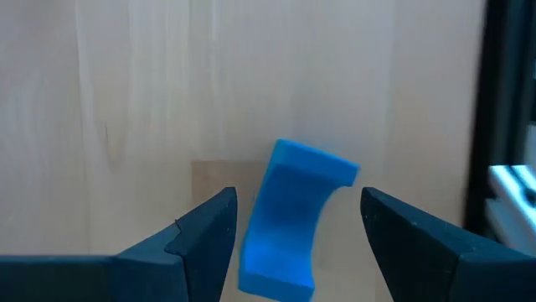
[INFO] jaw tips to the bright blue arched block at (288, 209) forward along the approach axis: 0.6 centimetres
